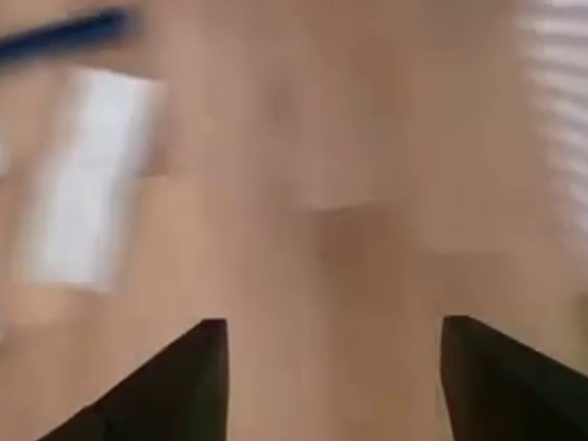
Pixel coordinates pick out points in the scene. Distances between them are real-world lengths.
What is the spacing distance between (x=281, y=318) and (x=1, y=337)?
0.098 m

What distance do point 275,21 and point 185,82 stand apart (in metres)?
0.044

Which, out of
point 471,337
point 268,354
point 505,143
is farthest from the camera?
point 505,143

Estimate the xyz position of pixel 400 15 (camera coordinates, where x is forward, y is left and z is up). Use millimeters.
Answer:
(275, -43, 83)

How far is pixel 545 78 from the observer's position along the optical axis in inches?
10.07

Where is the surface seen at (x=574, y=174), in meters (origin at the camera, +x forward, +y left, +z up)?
(0.238, -0.098, 0.016)

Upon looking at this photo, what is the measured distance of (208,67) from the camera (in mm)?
265

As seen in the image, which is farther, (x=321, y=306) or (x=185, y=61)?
(x=185, y=61)

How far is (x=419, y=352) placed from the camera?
0.779 feet

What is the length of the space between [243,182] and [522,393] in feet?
0.600

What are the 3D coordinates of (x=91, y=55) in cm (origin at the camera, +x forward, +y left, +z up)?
(26.3, 8.0, 6.5)

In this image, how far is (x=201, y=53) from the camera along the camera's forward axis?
266 millimetres

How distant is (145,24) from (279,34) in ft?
0.175

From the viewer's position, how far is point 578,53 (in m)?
0.231

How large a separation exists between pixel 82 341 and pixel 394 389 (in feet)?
0.358

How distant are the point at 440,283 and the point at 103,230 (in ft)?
0.400

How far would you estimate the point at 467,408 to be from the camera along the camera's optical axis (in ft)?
0.308

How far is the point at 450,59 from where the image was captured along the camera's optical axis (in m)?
0.270

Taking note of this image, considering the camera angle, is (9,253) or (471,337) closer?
(471,337)

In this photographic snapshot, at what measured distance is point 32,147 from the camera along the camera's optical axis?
252mm

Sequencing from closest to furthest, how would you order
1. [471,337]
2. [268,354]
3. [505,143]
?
1. [471,337]
2. [268,354]
3. [505,143]

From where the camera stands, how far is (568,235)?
0.822ft

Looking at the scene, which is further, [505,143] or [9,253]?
[505,143]
